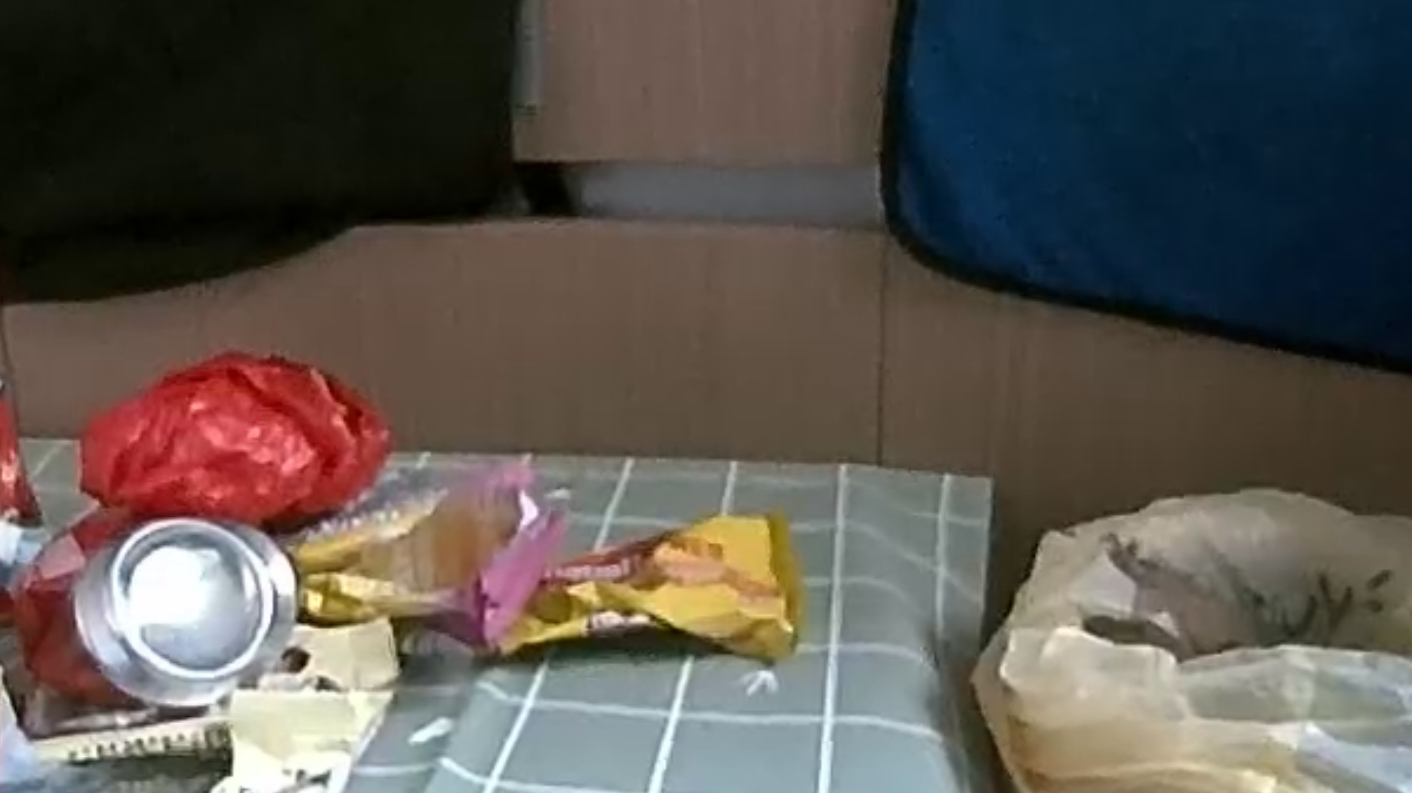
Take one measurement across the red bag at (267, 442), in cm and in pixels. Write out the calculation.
Physical size ~ 10.4 cm
Opposite edges: (90, 423), (385, 455)
Size in pixels = sqrt((385 - 90)**2 + (455 - 423)**2) = 297 px
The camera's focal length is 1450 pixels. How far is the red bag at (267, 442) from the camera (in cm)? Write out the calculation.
Depth = focal length * physical size / size in pixels = 1450 * 10.4 / 297 = 50.8 cm
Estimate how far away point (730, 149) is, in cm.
60.7
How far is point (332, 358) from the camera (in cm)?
67.3
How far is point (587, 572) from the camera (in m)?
0.511
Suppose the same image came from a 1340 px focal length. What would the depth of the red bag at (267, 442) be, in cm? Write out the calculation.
Depth = focal length * physical size / size in pixels = 1340 * 10.4 / 297 = 46.9 cm
